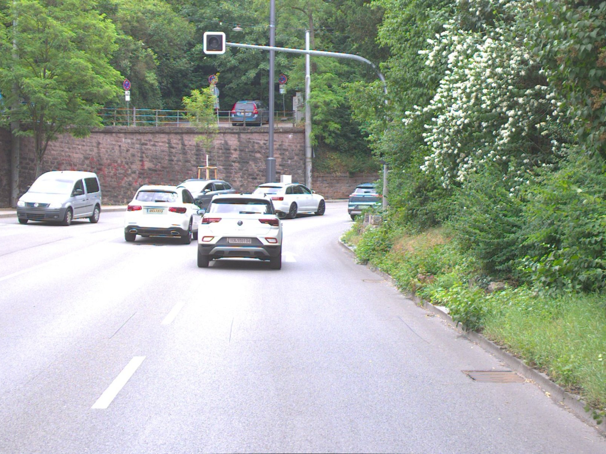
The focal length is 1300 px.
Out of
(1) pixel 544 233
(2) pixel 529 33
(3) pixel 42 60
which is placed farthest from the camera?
(3) pixel 42 60

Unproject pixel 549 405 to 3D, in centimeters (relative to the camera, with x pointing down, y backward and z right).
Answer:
(138, -1011, 192)

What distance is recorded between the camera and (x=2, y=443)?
8215mm

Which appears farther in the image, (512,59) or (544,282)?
(512,59)

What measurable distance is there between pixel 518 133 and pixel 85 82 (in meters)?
40.8

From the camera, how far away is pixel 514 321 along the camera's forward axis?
13749 millimetres

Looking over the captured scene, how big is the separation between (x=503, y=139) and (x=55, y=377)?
11.4 m

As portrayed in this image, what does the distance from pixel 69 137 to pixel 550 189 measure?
41749 mm

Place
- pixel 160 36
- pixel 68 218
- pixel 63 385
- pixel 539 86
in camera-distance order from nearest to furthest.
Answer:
pixel 63 385 < pixel 539 86 < pixel 68 218 < pixel 160 36

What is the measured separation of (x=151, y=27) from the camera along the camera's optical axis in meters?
76.9

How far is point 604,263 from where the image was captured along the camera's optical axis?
13.4 m

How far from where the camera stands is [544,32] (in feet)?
52.6

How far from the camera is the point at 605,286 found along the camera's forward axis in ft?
45.1

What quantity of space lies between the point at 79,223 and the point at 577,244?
3213 cm

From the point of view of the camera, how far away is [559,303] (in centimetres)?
1390

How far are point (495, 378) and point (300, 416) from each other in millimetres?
2746

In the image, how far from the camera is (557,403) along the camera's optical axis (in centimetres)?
1021

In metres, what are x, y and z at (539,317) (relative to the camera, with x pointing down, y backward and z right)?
(0.96, -13.93, 2.54)

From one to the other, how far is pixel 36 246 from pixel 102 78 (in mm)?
22191

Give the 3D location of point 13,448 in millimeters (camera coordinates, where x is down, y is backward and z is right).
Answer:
(1368, -8071, -1801)

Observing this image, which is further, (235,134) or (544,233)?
(235,134)

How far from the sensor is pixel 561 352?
1091 cm

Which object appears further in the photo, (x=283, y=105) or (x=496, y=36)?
(x=283, y=105)
